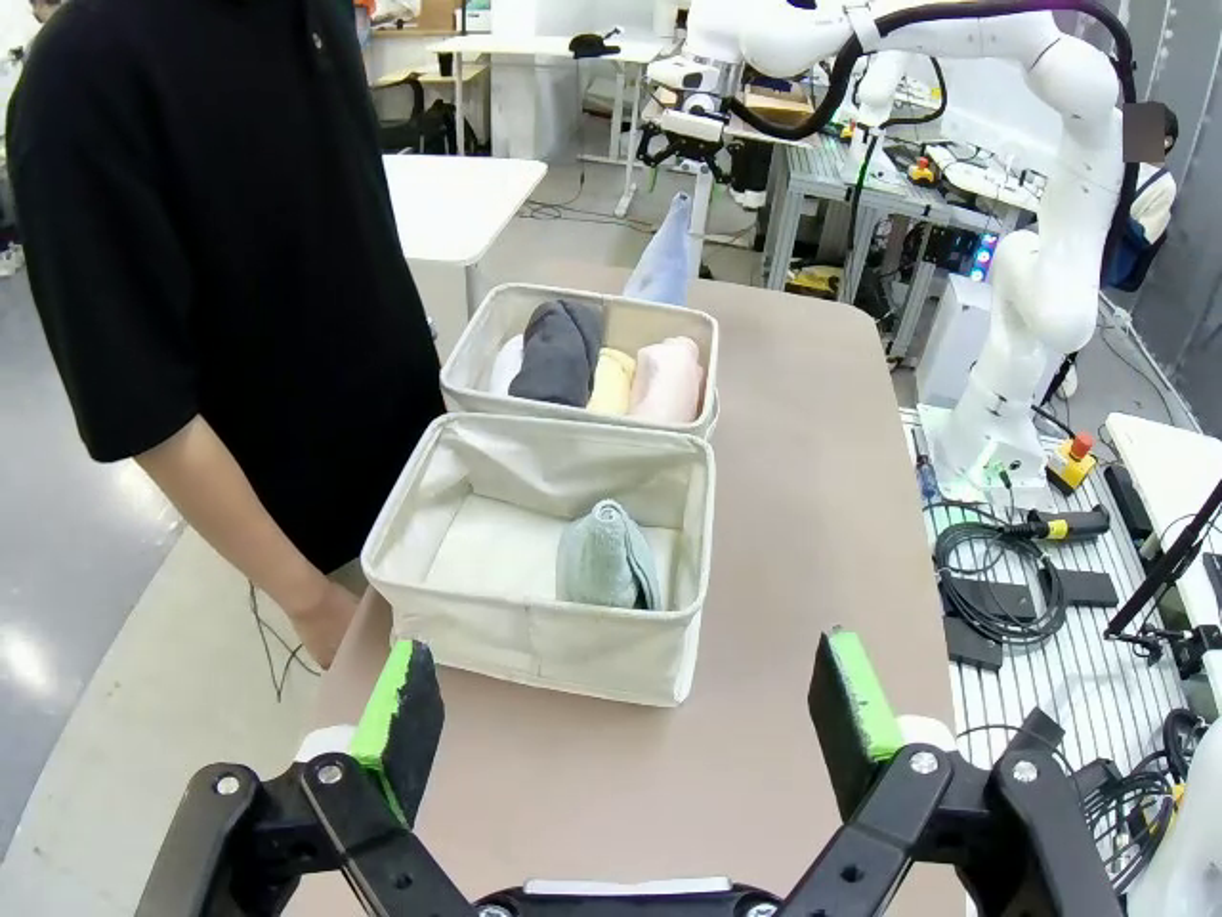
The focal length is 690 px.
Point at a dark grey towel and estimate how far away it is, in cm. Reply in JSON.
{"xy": [562, 335], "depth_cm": 76.4}
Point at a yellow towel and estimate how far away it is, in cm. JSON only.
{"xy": [617, 367], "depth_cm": 83.1}
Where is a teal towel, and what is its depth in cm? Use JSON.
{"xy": [604, 562], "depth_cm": 51.7}
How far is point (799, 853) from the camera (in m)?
0.495
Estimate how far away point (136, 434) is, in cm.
46.4
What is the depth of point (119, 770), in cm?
123.0
